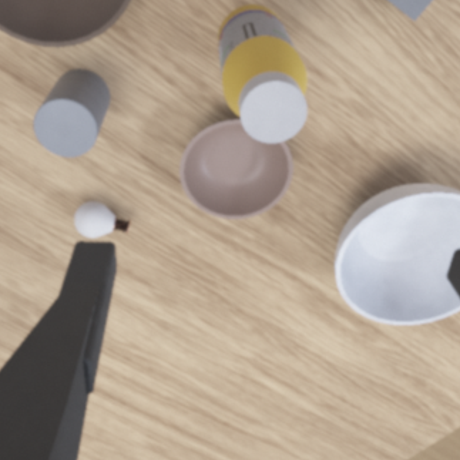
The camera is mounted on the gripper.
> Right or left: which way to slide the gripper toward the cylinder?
left
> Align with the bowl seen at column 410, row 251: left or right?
right
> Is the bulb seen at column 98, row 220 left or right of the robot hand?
left
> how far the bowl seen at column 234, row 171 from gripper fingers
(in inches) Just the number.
10.8
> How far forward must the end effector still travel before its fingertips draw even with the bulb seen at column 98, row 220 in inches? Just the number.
9.2
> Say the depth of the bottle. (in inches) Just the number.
9.7
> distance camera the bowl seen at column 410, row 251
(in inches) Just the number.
17.0
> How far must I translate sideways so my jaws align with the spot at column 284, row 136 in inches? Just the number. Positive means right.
0.9
